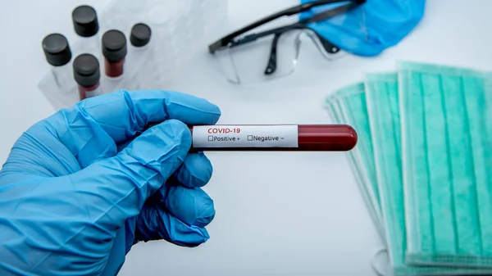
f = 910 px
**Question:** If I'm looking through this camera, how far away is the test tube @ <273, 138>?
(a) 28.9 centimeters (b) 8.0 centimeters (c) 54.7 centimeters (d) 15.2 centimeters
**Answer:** c

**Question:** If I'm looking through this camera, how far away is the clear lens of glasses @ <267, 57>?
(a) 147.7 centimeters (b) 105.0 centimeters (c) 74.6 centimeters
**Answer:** c

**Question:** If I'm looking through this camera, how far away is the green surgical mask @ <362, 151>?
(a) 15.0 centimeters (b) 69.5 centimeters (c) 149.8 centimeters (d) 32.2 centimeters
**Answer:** b

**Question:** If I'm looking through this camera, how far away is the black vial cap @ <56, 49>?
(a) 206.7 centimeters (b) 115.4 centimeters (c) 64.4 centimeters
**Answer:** c

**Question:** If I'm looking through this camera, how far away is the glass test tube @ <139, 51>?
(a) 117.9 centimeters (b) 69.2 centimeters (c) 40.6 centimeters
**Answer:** b

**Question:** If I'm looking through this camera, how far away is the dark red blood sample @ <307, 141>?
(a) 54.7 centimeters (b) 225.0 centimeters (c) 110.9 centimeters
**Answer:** a

